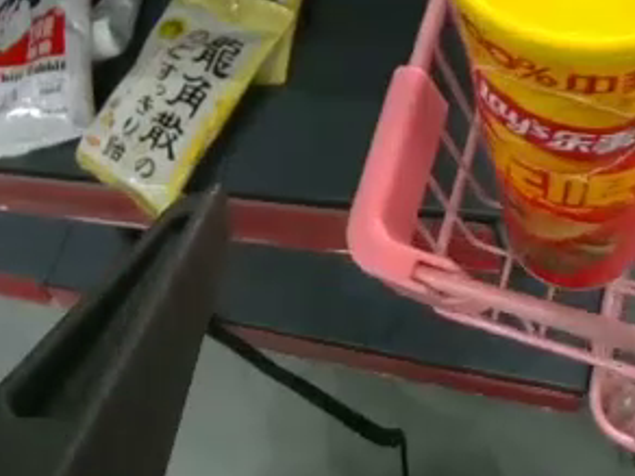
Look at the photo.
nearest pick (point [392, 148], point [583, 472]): point [392, 148]
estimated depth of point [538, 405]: 803 mm
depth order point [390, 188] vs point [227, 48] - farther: point [227, 48]
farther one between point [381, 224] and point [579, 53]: point [381, 224]
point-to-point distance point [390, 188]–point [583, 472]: 726 mm
